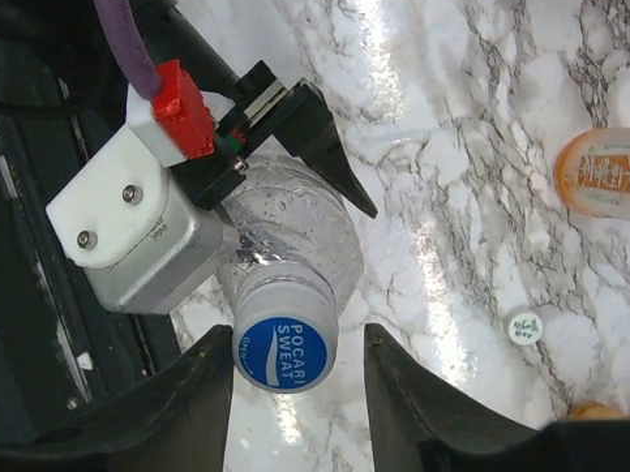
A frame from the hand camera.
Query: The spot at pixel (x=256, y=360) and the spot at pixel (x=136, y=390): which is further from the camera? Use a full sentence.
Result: Of the spot at pixel (x=256, y=360) and the spot at pixel (x=136, y=390), the camera is farther from the spot at pixel (x=256, y=360).
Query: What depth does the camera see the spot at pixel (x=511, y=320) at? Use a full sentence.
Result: In this image, the depth of the spot at pixel (x=511, y=320) is roughly 41.8 centimeters.
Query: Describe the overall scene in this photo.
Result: A clear plastic bottle with a blue-topped cap is seen from above, with black gripper fingers near it at the bottom of the view. Robotic hardware in black, white and red sits on the left, including another dark gripper-like part by the bottle. The surface is white marble with grey veins, and a few other items, including an orange-capped one, lie to the right.
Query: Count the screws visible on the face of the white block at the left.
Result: There are two screws on the face of the white block.
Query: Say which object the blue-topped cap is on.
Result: The blue-topped cap is on the clear plastic bottle.
